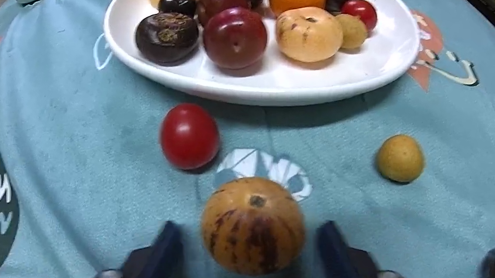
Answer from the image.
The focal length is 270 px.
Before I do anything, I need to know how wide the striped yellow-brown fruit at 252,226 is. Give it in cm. 3.9cm.
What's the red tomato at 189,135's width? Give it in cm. 2.9cm.
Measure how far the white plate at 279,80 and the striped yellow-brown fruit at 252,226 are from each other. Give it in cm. 10.5cm.
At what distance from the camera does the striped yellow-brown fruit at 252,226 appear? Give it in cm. 9.0cm.
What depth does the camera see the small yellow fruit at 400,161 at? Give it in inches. 4.8in.
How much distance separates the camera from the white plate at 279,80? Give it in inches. 6.5in.
